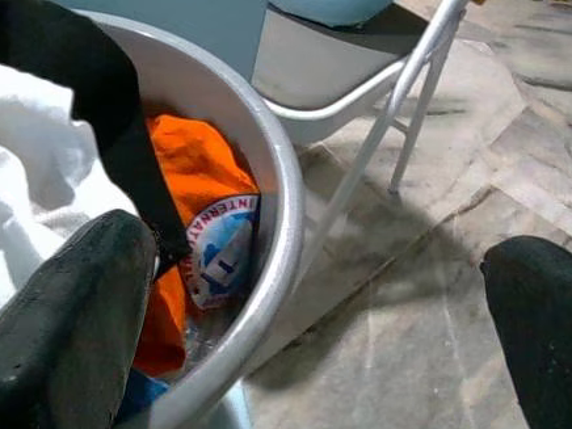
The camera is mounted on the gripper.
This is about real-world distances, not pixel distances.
Going straight from the point at (563, 84) to the point at (30, 50) covers 148.5 cm.
Looking through the camera, the point at (123, 293) is about 8.4 cm away.
Comparing the point at (394, 42) with the point at (25, 55), the nearer to the camera is the point at (25, 55).
Of the point at (516, 294) and the point at (30, 50), the camera is closer to the point at (516, 294).
In this image, the depth of the point at (563, 84) is roughly 142.6 cm.
The distance separating the point at (394, 42) and the point at (142, 404) is roughly 66.4 cm.
